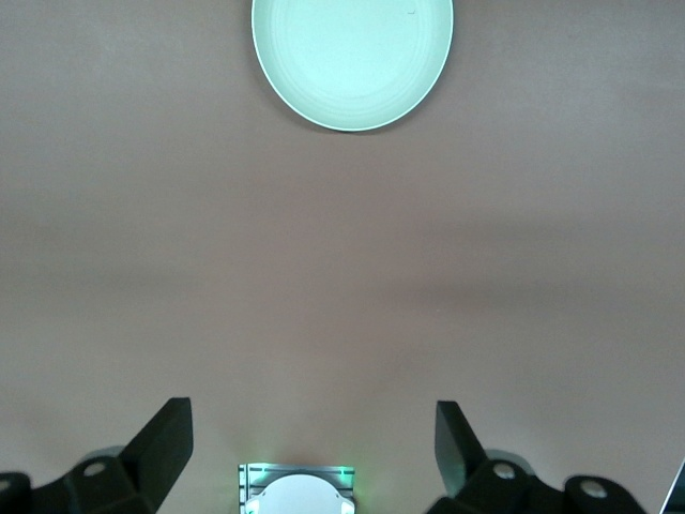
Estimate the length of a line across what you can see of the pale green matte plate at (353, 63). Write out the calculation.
Real size: about 21.1 cm
Edge pixels: (261, 65), (443, 65)
Apparent size = 443 - 261 = 182 px
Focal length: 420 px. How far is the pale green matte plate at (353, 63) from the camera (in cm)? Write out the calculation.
Distance = focal length * real size / apparent size = 420 * 21.1 / 182 = 48.7 cm
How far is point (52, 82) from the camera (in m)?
0.493
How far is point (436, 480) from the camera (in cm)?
71.1
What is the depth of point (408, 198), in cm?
54.9
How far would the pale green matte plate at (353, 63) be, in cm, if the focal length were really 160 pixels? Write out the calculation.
Distance = focal length * real size / apparent size = 160 * 21.1 / 182 = 18.5 cm
